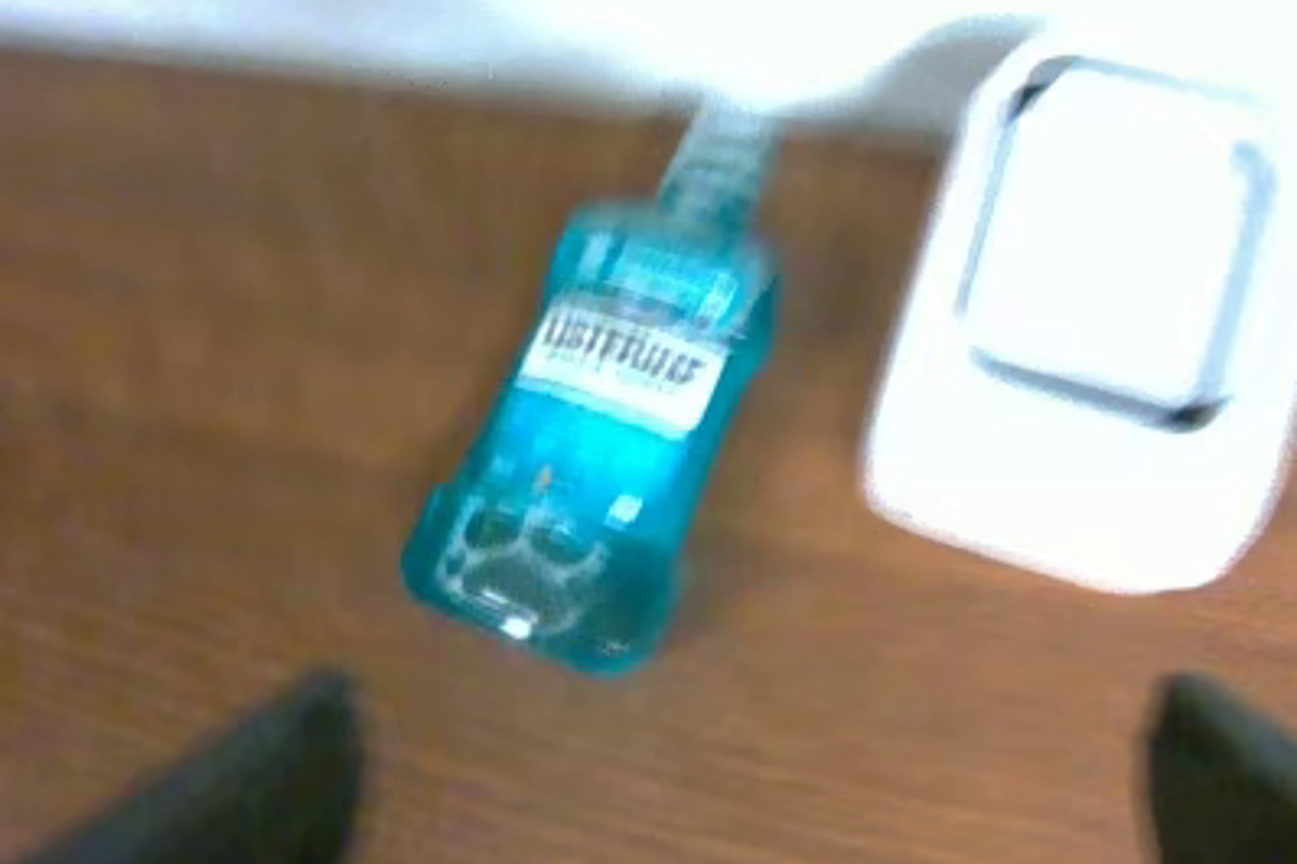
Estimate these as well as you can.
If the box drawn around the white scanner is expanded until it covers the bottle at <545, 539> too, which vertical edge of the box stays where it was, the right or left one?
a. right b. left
a

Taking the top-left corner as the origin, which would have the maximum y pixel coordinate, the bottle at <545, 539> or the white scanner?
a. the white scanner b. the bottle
b

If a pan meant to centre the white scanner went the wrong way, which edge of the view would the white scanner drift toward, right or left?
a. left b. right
b

